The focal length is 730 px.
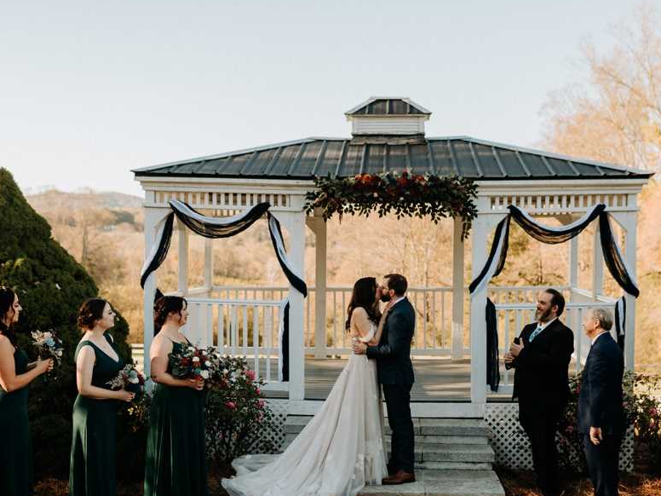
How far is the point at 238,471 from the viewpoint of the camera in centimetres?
726

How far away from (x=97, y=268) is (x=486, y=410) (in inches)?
1215

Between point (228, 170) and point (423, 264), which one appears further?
point (423, 264)

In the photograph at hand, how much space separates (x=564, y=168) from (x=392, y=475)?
4114 millimetres

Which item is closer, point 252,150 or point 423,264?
point 252,150

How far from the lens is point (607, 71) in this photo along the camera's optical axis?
27.8m

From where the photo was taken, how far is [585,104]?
2882cm

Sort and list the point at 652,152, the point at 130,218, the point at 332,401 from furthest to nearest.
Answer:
the point at 130,218 → the point at 652,152 → the point at 332,401

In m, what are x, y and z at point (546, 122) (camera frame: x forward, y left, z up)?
(30.46, -9.02, 5.24)

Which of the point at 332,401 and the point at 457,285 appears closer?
the point at 332,401

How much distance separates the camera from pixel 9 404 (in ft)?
17.7

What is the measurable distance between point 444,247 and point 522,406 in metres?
19.5

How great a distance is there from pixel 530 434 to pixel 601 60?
24529mm

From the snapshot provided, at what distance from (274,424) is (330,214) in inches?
101

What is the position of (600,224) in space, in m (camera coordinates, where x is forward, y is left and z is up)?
(8.47, -3.17, 0.27)

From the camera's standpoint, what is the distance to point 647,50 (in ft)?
88.3

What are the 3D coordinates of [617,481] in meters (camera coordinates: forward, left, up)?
(6.17, -2.48, -2.01)

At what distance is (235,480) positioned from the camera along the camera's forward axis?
270 inches

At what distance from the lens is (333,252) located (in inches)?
1376

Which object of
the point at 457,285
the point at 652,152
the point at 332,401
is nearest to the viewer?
the point at 332,401

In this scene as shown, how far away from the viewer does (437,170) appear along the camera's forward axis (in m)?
8.77

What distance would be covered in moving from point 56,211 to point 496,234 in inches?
1439

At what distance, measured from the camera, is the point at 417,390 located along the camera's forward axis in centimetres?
907
